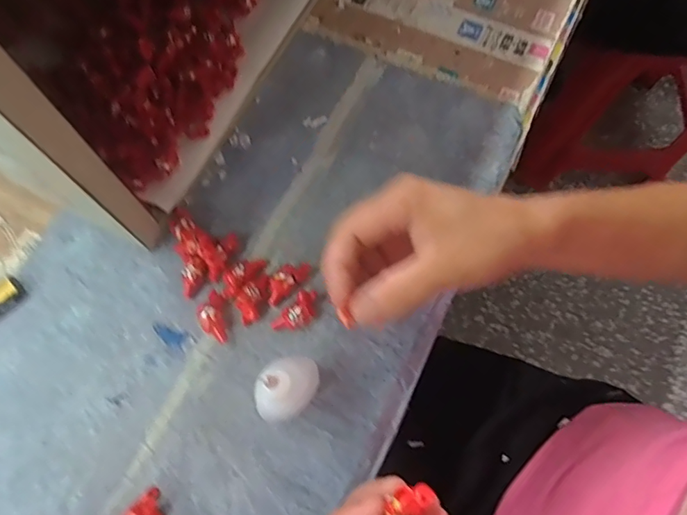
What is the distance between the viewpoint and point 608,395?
442 mm

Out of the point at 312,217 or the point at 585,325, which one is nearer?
the point at 312,217

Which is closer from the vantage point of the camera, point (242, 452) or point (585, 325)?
point (242, 452)

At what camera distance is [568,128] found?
1.11 meters

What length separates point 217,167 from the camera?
389mm

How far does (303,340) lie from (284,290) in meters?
0.04

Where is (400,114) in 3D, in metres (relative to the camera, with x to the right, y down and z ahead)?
(0.047, -0.119, 0.402)

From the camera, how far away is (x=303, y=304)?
335 millimetres

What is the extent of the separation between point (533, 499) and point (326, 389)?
181mm

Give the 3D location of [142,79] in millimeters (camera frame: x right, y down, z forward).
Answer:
(-159, -141, 373)

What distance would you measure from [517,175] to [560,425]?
852mm

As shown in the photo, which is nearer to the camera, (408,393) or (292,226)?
(408,393)

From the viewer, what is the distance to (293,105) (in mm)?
403

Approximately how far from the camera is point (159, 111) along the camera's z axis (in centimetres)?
37.8

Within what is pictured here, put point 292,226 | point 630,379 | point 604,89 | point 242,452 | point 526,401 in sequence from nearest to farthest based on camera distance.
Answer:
point 242,452, point 292,226, point 526,401, point 630,379, point 604,89

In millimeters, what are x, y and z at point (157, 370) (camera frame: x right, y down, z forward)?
(-130, 79, 331)

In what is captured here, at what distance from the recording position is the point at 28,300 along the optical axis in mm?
347

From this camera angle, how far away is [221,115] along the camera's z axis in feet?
1.26

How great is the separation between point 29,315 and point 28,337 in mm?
17

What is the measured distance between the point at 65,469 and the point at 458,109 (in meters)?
0.39

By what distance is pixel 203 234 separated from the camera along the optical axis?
34.1 centimetres

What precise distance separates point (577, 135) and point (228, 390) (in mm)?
1079

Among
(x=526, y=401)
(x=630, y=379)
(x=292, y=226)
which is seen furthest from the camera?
(x=630, y=379)
